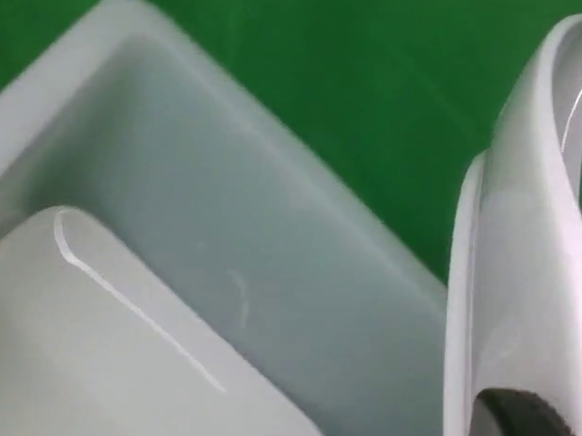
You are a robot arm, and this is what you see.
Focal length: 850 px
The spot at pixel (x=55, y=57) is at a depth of 35 cm.
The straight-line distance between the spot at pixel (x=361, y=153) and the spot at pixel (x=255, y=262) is 8 cm.
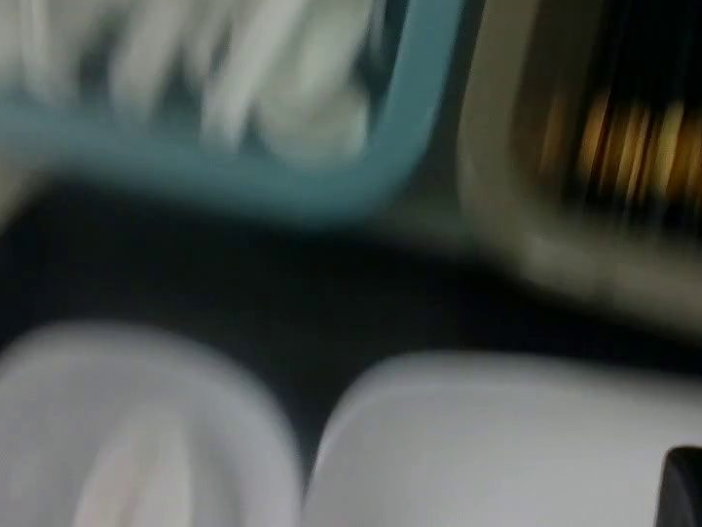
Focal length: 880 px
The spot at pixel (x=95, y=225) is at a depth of 35 cm.
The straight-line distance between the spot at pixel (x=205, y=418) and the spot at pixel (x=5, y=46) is 15 cm.
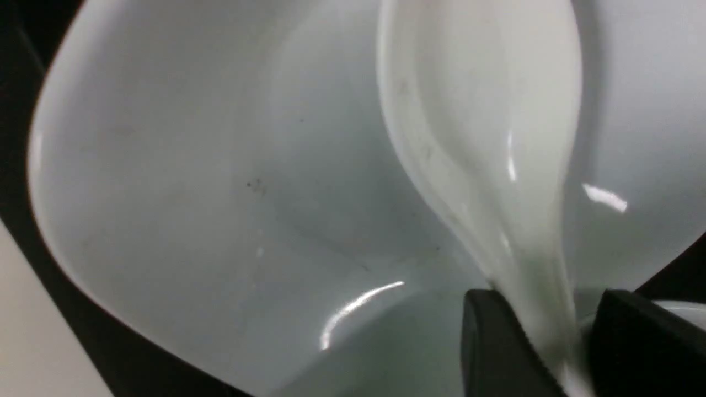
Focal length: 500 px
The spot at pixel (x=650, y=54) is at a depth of 12 cm.
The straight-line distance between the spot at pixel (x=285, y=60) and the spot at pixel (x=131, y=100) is 4 cm.
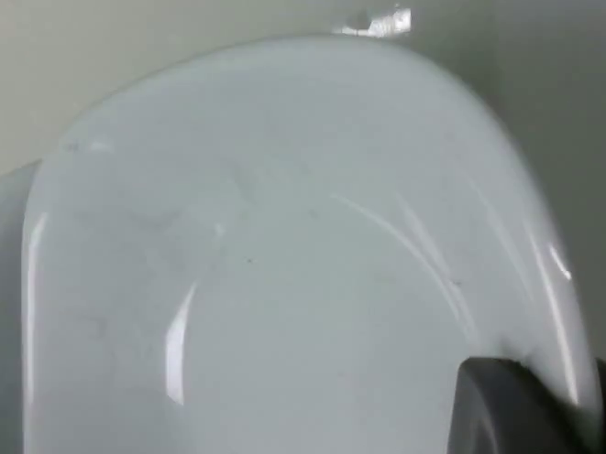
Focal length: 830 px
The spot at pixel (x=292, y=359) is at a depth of 14 cm.
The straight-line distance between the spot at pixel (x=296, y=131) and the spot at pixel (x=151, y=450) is 7 cm.
